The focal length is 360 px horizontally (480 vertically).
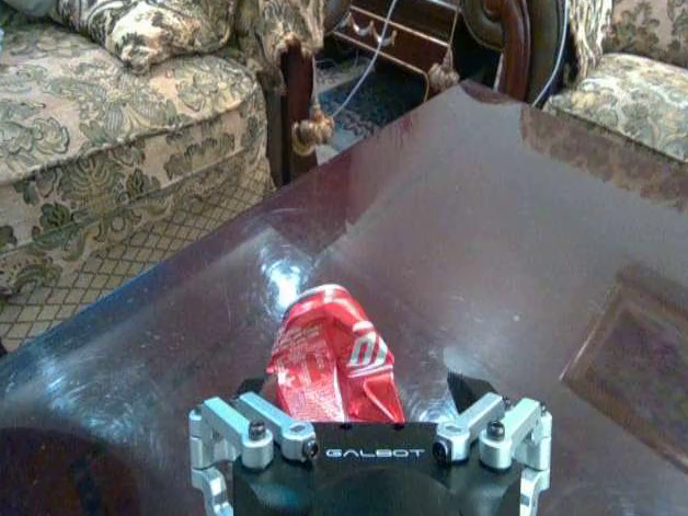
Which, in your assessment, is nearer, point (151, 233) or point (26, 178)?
point (26, 178)

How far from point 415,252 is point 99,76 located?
2.142 feet

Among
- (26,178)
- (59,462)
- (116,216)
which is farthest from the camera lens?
(116,216)

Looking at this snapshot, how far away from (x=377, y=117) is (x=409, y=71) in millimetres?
260

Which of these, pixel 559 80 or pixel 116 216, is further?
pixel 559 80

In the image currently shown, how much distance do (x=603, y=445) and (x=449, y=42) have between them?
1141 millimetres

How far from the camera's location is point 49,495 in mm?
196

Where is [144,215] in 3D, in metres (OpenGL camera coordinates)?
(-0.368, 0.059, -0.654)

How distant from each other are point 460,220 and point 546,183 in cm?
16.7

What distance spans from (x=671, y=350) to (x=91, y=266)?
0.813 meters

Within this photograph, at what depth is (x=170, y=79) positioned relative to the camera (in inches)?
27.13

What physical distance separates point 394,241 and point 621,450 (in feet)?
0.720

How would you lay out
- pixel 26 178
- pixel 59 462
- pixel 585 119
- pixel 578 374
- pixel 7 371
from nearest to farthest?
pixel 59 462
pixel 7 371
pixel 578 374
pixel 26 178
pixel 585 119

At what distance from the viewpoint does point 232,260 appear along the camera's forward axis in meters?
0.325

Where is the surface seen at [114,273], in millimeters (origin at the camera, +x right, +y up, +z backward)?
(-449, -23, -692)

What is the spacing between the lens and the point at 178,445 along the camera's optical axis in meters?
0.219

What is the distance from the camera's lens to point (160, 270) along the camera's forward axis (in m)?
0.308

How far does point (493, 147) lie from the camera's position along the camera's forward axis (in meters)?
0.531

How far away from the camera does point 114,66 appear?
0.687 meters

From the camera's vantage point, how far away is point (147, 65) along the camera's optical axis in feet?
2.237

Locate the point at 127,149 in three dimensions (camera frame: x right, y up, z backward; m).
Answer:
(-0.361, 0.136, -0.593)

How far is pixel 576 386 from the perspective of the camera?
0.276m

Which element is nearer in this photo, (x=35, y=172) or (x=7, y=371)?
(x=7, y=371)
